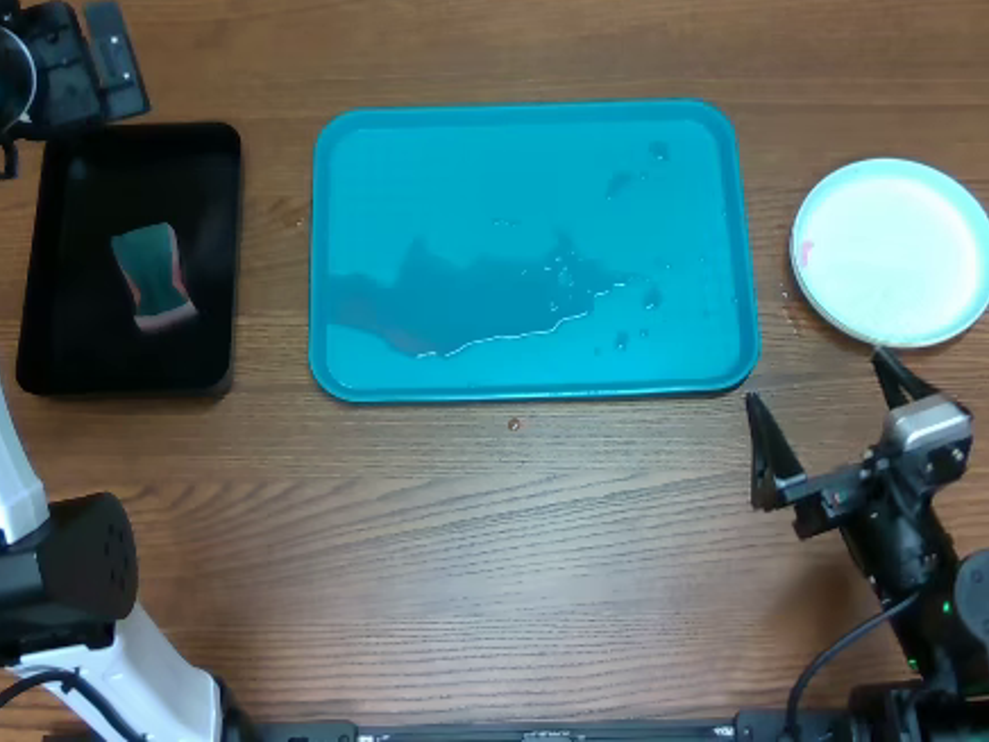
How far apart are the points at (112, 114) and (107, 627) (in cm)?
28.6
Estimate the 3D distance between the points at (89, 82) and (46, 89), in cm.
2.3
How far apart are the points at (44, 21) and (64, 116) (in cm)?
5.3
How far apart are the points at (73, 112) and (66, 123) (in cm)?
0.8
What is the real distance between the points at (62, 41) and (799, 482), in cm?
51.2
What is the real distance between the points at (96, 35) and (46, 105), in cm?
5.4
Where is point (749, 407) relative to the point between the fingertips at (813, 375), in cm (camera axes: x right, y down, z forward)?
-4.6, 2.2, -0.7
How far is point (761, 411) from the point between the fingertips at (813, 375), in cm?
5.4
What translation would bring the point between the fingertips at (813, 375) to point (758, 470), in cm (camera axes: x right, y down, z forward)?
-4.1, 6.5, -0.9
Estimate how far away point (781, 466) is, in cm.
66.9
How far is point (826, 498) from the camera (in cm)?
65.5
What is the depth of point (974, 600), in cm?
56.3
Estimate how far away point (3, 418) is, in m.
0.45
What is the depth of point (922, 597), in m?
0.61
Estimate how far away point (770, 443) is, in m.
0.68
